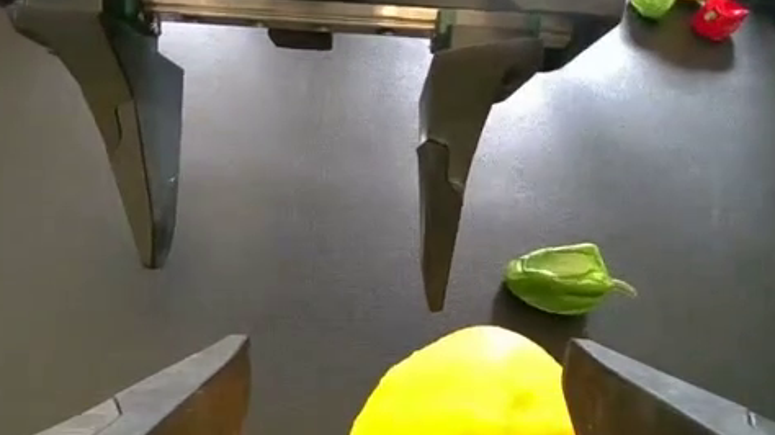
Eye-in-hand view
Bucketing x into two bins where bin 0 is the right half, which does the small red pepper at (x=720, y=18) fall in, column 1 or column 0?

column 0

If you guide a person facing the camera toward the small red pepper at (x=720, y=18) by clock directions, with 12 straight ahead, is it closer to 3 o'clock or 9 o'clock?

9 o'clock

